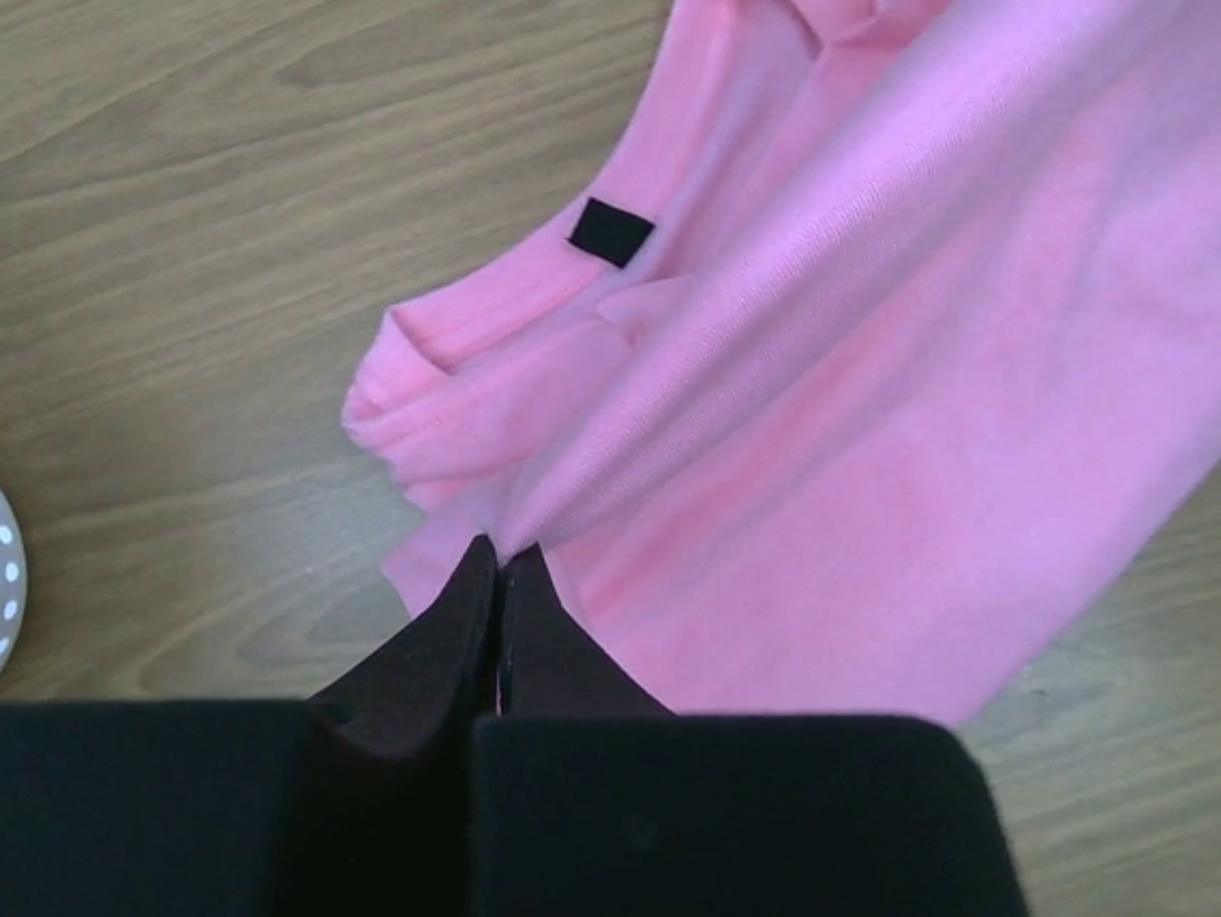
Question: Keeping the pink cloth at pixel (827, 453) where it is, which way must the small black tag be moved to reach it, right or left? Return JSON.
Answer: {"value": "right"}

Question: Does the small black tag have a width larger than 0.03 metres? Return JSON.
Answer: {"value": false}

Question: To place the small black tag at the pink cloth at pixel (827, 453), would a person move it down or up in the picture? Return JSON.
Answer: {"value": "down"}

